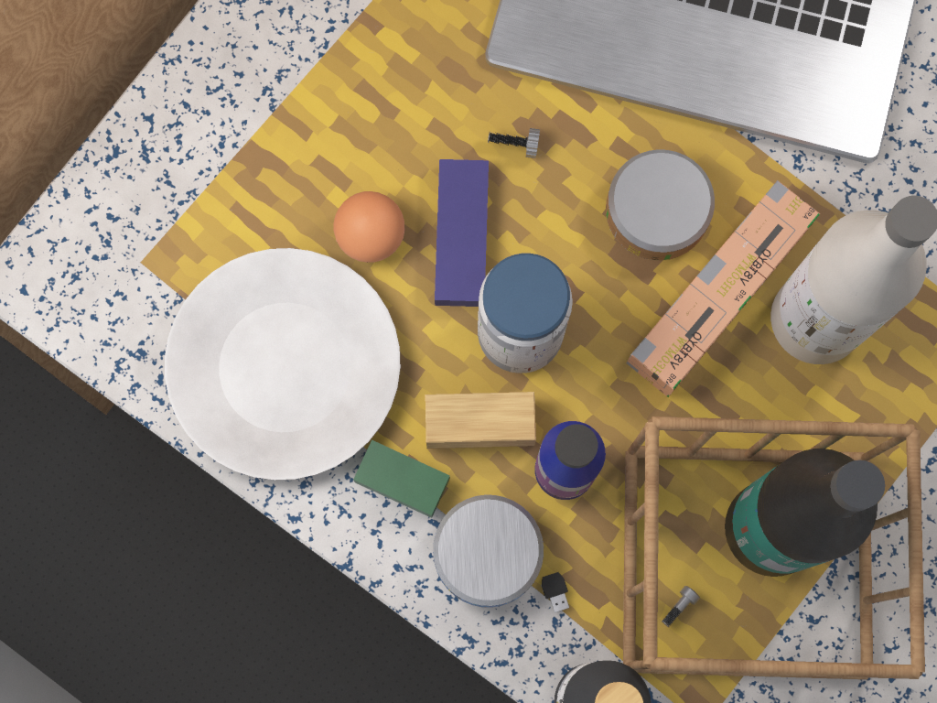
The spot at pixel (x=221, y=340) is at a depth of 1.36 m.
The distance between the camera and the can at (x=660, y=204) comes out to 1.36 m.
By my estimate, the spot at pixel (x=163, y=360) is 1.37 m from the camera.
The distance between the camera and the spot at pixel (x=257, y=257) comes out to 1.36 m.
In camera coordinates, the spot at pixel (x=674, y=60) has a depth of 1.40 m.
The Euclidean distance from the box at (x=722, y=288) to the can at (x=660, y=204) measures 0.08 m.
